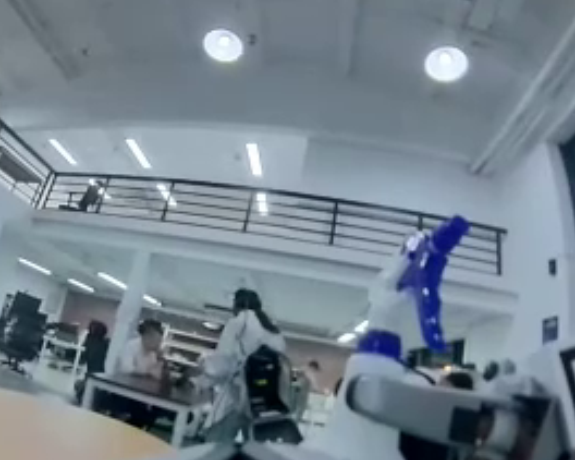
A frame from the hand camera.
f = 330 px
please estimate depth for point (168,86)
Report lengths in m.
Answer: 4.9 m
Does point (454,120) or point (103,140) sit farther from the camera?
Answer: point (103,140)
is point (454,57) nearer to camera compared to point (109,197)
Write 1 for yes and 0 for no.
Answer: 1
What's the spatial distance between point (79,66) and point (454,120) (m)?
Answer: 6.2 m
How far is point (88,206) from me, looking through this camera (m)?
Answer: 4.7 m
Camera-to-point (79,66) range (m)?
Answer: 4.9 m
